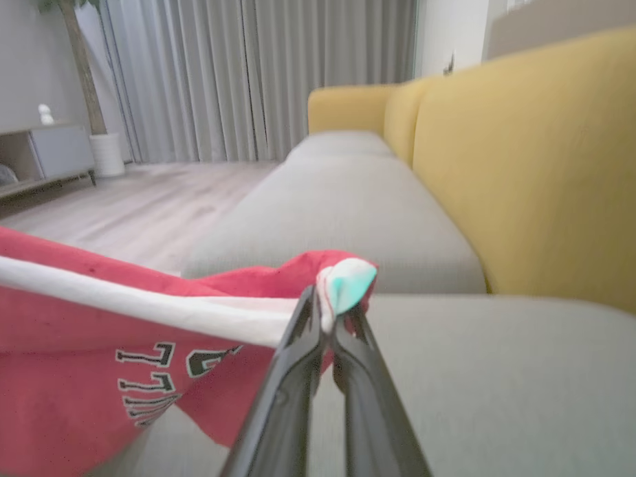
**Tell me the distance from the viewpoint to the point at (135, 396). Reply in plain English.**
Roughly 0.14 m.

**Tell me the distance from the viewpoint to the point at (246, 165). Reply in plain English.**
Roughly 3.42 m.

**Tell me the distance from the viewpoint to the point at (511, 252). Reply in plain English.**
Roughly 0.55 m.

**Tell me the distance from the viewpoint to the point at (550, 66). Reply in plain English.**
Roughly 0.52 m.

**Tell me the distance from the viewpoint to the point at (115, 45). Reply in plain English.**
Roughly 3.41 m.

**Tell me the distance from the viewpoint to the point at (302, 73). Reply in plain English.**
Roughly 3.39 m.

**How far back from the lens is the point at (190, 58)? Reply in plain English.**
3.41 m, roughly.

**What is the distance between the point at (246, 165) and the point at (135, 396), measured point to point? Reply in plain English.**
Close to 3.43 m.

